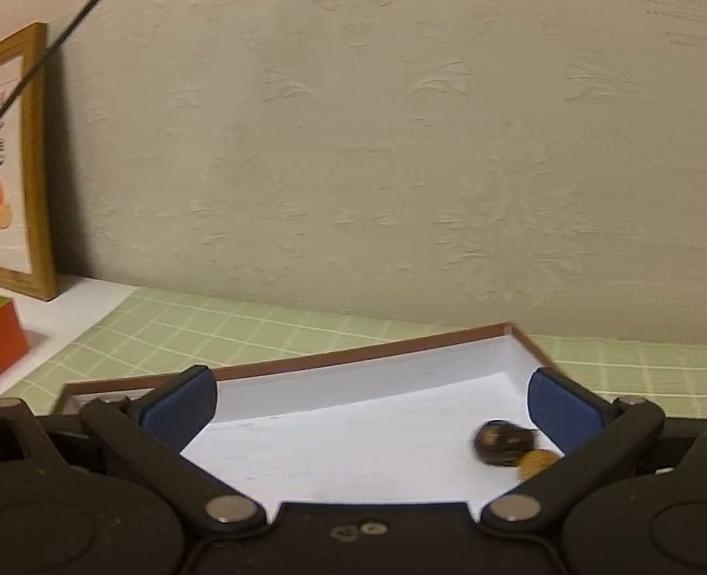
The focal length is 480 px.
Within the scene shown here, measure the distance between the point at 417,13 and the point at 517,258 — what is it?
0.230m

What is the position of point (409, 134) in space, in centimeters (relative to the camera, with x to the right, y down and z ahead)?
(4.7, -13.1, 39.7)

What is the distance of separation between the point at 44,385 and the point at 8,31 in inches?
21.24

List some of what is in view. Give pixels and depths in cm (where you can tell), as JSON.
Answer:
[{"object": "small orange fruit", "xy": [539, 463]}, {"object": "shallow white box", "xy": [386, 375], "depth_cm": 34.0}, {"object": "thin black cable", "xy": [84, 12]}, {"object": "dark round fruit", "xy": [501, 443], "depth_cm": 26.1}]

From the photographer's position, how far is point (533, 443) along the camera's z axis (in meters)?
0.261

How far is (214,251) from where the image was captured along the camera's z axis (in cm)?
51.8

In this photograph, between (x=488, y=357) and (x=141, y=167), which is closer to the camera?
(x=488, y=357)

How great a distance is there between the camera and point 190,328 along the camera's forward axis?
1.471 feet

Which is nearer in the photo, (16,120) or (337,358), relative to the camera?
(337,358)

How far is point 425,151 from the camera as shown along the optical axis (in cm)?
39.8

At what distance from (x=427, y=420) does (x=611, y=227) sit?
0.745 feet

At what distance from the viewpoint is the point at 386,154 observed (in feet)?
1.350

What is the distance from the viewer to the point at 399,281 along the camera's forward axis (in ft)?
1.506

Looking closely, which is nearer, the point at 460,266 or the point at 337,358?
the point at 337,358

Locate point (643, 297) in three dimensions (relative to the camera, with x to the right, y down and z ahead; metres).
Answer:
(0.264, 0.012, 0.382)

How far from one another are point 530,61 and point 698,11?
159mm

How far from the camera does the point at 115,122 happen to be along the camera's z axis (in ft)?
1.624

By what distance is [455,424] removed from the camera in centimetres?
31.3
